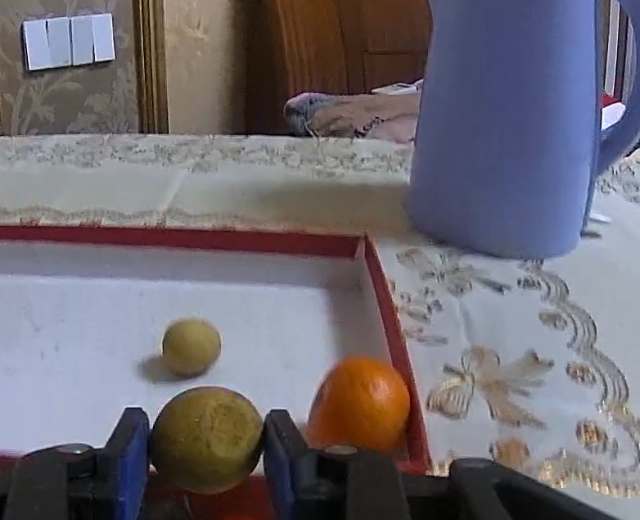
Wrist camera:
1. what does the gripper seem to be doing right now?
it seems to be picking up or putting down a round greenish-brown fruit at the tray.
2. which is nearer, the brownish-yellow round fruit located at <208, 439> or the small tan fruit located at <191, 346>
brownish-yellow round fruit
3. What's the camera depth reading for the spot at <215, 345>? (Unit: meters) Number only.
0.281
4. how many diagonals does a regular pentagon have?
a regular pentagon has five diagonals.
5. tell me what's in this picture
a gripper holds a round greenish-brown fruit by a red-rimmed white tray with an orange and a small yellowish ball in it, next to a blue jug on a patterned tablecloth.
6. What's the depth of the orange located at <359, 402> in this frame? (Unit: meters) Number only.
0.222
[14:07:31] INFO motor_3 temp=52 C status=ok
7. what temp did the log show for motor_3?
the log showed 52 c for motor_3.
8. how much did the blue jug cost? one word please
unknown
